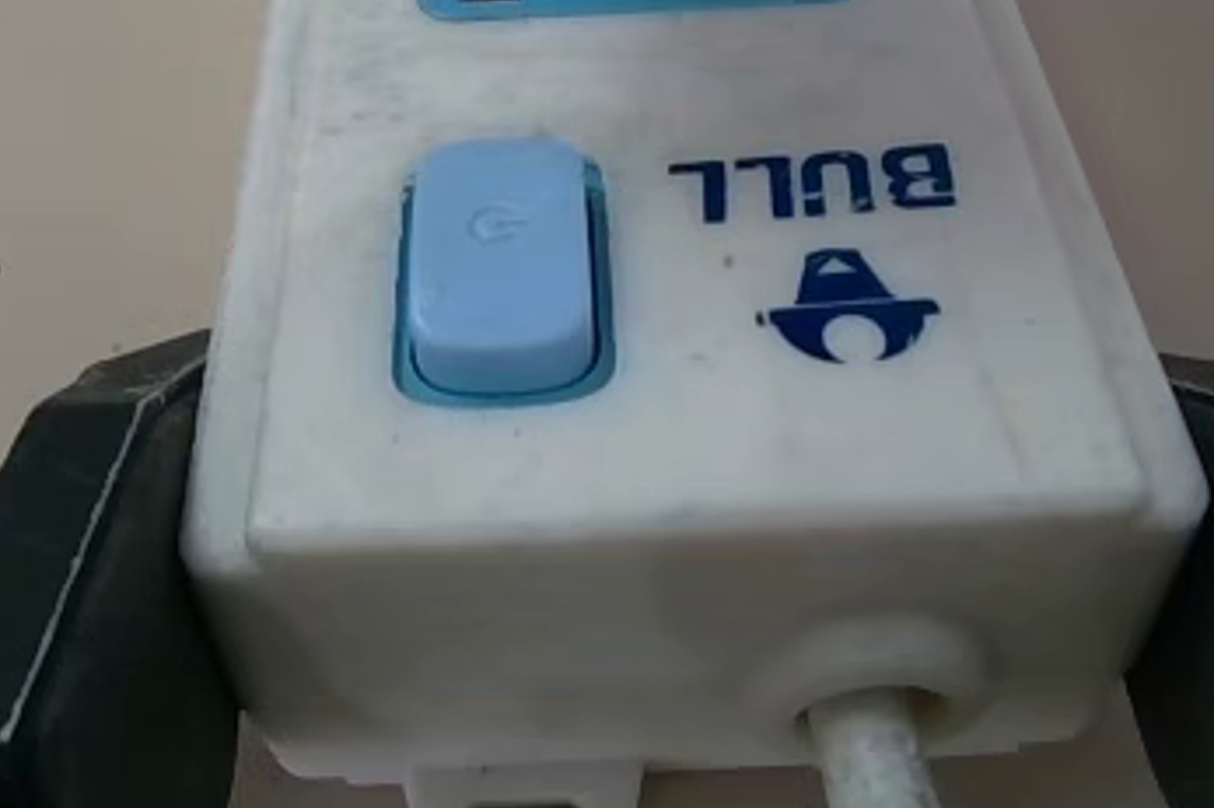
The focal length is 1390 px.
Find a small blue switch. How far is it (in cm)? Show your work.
Location: (495, 215)
Edge pixels: (405, 272), (594, 264)
Apparent span = sqrt((594 - 405)^2 + (272 - 264)^2) = 189 px
Real span ≈ 1.1 cm
Depth = focal length * real span / apparent span = 1390 * 1.1 / 189 = 8.1 cm
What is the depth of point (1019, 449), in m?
0.07
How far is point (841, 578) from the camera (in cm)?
7.3
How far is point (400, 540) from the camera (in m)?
0.07
